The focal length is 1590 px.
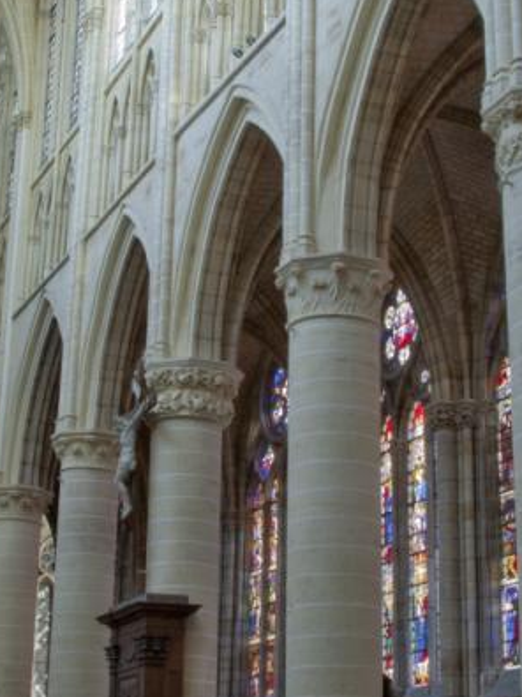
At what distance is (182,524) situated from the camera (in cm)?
1998

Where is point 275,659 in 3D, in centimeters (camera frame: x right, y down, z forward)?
(28, 585, 3023)

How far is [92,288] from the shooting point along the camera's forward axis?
25.2m

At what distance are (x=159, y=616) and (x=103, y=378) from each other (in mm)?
6163

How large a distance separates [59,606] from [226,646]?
892cm

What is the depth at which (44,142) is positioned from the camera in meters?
30.2

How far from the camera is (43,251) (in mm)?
28919

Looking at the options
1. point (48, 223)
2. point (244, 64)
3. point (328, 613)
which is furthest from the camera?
point (48, 223)

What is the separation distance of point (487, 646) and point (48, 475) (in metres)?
9.47

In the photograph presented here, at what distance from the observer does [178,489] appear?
20092 millimetres

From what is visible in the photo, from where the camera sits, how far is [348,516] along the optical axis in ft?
51.2

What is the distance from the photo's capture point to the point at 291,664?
51.1 feet

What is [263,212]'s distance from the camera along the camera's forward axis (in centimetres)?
2185

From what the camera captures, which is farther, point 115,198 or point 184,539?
point 115,198

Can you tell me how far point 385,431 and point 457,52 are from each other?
10811 millimetres

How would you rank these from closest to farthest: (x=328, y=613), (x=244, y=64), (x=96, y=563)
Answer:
(x=328, y=613), (x=244, y=64), (x=96, y=563)

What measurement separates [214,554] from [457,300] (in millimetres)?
7039

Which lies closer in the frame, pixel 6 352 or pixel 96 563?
pixel 96 563

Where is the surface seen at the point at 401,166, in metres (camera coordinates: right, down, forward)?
(1.51, -1.96, 17.08)

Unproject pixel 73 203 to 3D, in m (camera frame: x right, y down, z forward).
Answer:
(-3.18, -2.45, 26.83)

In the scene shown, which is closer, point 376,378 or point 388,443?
point 376,378

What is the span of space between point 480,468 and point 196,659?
6517 millimetres

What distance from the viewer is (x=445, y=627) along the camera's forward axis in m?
23.9
